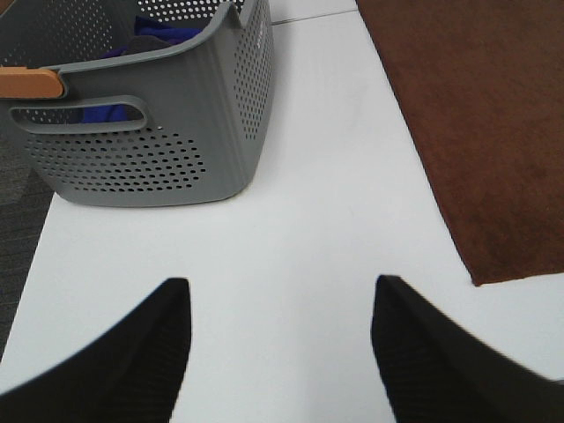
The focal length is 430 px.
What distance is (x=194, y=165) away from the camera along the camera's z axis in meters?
0.424

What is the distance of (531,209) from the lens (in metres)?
0.418

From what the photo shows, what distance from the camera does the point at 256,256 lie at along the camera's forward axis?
0.428 metres

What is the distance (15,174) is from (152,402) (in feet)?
6.601

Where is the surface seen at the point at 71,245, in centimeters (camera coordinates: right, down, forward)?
(-22.3, 5.7, 47.0)

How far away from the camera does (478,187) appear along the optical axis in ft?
1.449

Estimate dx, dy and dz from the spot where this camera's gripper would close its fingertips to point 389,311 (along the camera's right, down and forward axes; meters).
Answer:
(0.026, -0.003, -0.015)

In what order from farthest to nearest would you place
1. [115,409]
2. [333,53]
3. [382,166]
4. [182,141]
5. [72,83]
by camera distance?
[333,53], [382,166], [182,141], [72,83], [115,409]

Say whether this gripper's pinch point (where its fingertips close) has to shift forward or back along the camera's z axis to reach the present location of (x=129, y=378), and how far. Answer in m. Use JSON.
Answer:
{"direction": "back", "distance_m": 0.046}

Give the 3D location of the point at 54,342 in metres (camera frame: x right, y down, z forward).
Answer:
(-0.206, 0.137, 0.400)

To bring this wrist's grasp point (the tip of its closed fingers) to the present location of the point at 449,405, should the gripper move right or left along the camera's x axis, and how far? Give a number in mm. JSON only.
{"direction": "right", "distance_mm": 29}

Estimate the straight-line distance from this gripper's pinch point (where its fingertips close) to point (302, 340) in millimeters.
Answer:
265

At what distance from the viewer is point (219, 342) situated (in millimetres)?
377

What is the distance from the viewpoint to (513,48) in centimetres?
57.7

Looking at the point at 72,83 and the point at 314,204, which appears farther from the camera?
the point at 314,204

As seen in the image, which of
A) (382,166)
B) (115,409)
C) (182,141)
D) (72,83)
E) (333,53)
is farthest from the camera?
(333,53)

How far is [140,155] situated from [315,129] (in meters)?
0.216

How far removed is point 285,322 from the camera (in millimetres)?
380

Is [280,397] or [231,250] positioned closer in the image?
[280,397]

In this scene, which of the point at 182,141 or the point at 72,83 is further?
the point at 182,141

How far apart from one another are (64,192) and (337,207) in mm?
298

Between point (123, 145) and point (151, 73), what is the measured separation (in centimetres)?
9.2

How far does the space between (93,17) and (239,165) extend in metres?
0.333

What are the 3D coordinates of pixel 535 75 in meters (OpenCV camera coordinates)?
(0.312, -0.143, 0.537)

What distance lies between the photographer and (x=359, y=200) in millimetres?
454

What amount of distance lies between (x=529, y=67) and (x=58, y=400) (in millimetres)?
622

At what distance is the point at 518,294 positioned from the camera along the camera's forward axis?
36.8 centimetres
